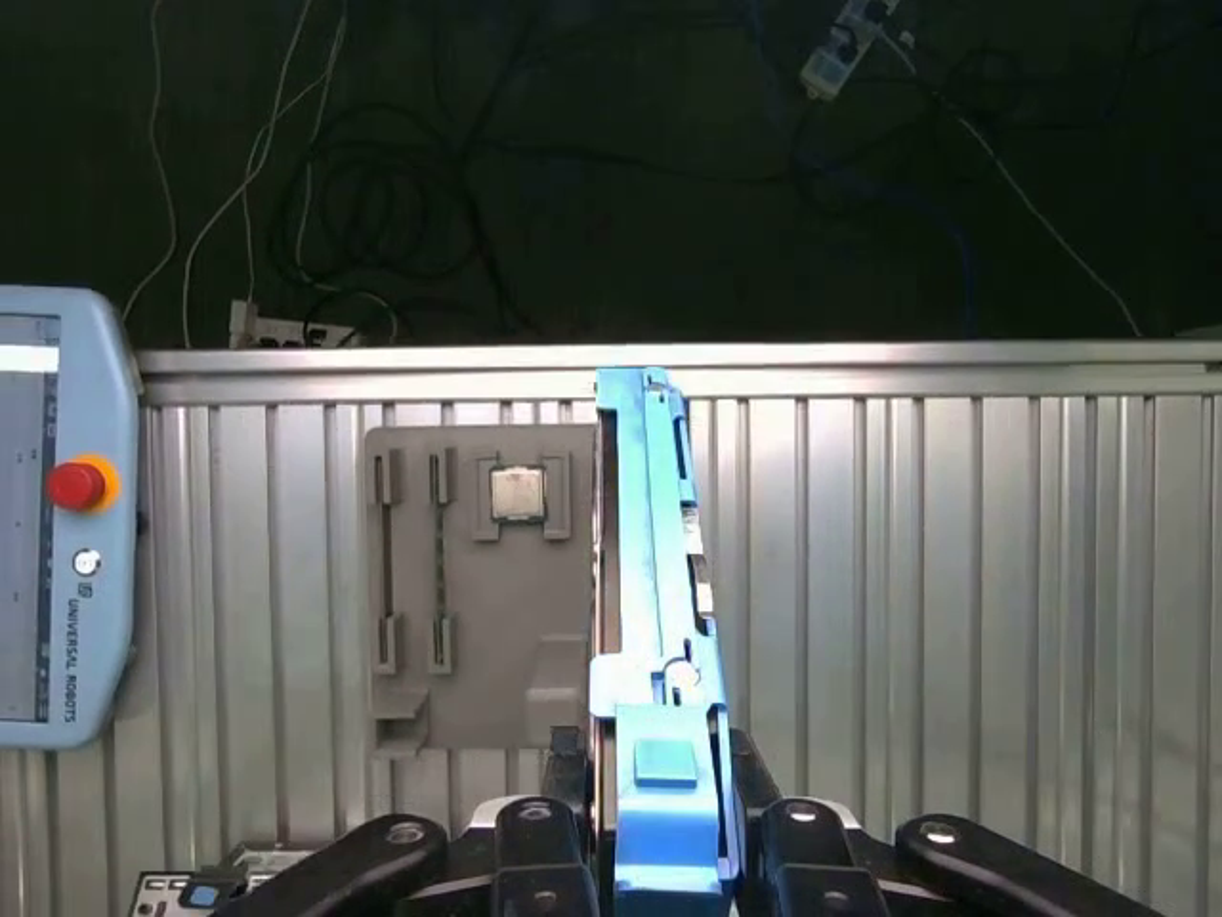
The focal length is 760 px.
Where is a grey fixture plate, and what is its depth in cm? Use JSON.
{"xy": [478, 591], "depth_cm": 50.8}
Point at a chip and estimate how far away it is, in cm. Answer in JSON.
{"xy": [518, 491], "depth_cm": 49.4}
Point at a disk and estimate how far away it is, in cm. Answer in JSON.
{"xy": [652, 572], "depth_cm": 16.1}
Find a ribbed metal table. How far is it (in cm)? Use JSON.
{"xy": [919, 572], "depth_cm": 51.7}
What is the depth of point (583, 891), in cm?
8.9
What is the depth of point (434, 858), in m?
0.101
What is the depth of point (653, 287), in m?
1.357
